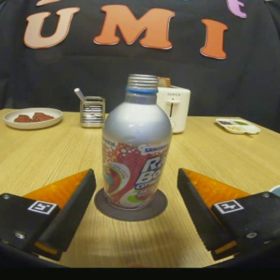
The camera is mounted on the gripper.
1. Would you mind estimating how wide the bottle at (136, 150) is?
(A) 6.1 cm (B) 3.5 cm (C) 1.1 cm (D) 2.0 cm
A
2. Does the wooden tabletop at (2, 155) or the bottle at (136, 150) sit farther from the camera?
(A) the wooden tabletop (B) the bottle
A
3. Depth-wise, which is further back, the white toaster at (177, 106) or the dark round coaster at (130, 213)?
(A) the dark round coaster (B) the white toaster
B
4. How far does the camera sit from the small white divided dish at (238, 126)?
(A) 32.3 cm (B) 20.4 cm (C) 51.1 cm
C
